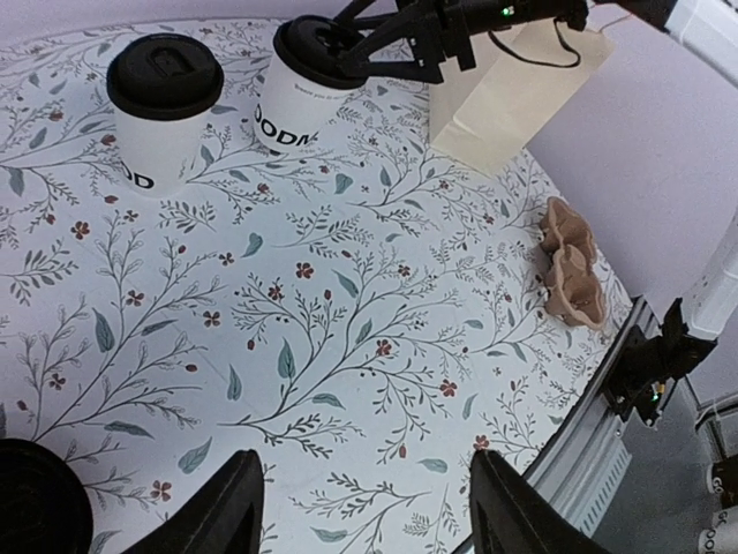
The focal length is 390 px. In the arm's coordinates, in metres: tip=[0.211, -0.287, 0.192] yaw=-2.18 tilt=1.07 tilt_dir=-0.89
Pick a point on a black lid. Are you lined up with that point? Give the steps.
Black lid: at (165, 77)
Spot straight below the gripper: (245, 476)
Offset right in the image ≈ -0.115 m
Offset up in the image ≈ 0.219 m
Image right, in the arm's axes = (cos(yaw), sin(yaw)) = (cos(-2.18), sin(-2.18)) = (-0.572, -0.820)
Image up, in the arm's axes = (-sin(yaw), cos(yaw)) = (0.820, -0.572)
Move = offset right * image right + offset up * image up = -0.115 * (-0.572, -0.820) + 0.219 * (0.820, -0.572) = (0.245, -0.031) m
Goal = tip + move = (0.211, -0.287) + (0.245, -0.031) = (0.456, -0.318) m
Distance to move = sqrt(0.245^2 + (-0.031)^2) = 0.247 m
Lined up (within 0.02 m)? 0.247 >= 0.02, so no
